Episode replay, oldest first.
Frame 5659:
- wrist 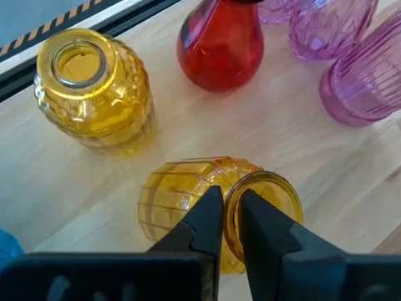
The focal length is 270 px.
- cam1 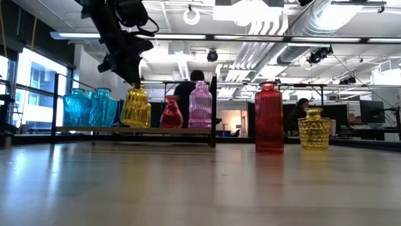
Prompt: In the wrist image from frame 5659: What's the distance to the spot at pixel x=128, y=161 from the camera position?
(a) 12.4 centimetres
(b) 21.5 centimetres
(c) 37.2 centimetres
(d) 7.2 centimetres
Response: (b)

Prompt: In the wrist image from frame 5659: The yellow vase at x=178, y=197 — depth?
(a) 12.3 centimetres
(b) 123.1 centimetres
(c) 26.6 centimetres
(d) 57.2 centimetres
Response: (a)

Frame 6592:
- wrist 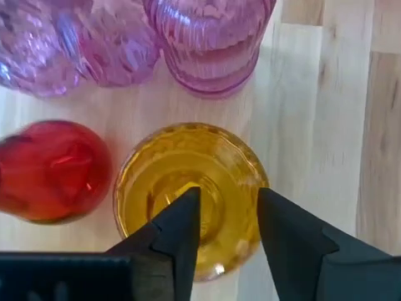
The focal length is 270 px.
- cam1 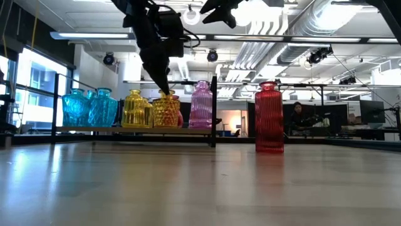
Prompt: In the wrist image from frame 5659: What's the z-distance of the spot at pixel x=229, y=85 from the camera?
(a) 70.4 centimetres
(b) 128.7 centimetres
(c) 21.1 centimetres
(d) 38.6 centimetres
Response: (c)

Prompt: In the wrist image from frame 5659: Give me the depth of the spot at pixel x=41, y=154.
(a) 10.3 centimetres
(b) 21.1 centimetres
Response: (b)

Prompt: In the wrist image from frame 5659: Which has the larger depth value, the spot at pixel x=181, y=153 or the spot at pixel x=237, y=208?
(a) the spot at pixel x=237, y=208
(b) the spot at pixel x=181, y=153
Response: (b)

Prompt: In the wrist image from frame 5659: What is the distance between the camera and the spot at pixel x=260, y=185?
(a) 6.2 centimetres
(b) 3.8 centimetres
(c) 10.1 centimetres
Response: (c)

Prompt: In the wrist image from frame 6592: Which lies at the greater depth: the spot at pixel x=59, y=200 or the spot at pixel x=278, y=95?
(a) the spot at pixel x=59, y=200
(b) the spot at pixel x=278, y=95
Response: (b)

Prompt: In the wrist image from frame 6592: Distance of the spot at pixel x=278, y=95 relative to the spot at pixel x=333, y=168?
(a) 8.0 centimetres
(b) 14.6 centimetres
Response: (a)

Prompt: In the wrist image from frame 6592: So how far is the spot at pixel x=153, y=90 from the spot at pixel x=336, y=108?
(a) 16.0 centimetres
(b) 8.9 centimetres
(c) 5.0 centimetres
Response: (a)

